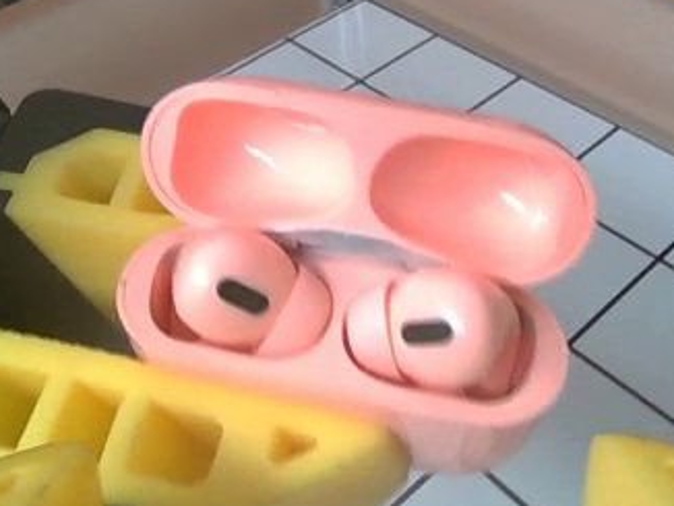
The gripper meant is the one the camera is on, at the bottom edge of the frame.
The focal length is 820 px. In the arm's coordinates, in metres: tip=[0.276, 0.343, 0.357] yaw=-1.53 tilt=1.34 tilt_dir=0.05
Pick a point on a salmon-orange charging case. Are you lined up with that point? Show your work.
Salmon-orange charging case: pixel (348, 300)
Going straight down, the gripper lands: below the picture
Error right in the picture ≈ 0.002 m
Error up in the picture ≈ 0.024 m
Picture right, in the arm's axes = (cos(yaw), sin(yaw)) = (cos(-1.53), sin(-1.53)) = (0.041, -0.999)
Picture up, in the arm's axes = (-sin(yaw), cos(yaw)) = (0.999, 0.041)
Move = error right × picture right + error up × picture up = 0.002 × (0.041, -0.999) + 0.024 × (0.999, 0.041) = (0.024, -0.001) m
Target = tip + move = (0.276, 0.343) + (0.024, -0.001) = (0.300, 0.342) m
Distance to move = √(0.024² + (-0.001)²) = 0.024 m
Lined up (within 0.02 m)? 0.024 ≥ 0.02, so no
